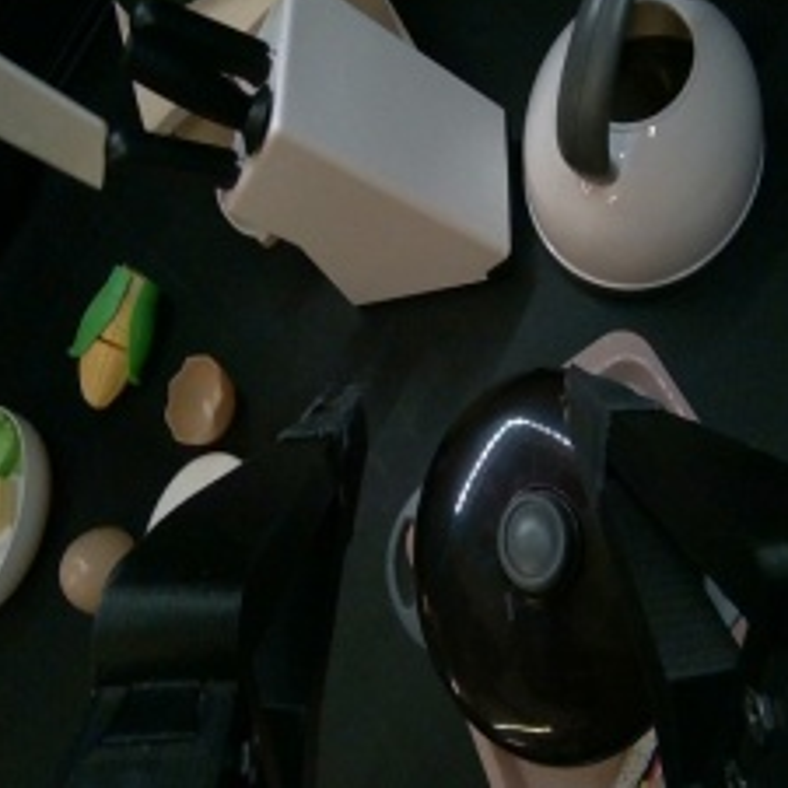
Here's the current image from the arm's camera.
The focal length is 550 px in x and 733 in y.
The white knife block has a width of 0.126 m.
The depth at the black pot is 0.192 m.
Between the black pot located at (516, 576) and the white knife block located at (383, 138), the distance is 0.156 m.
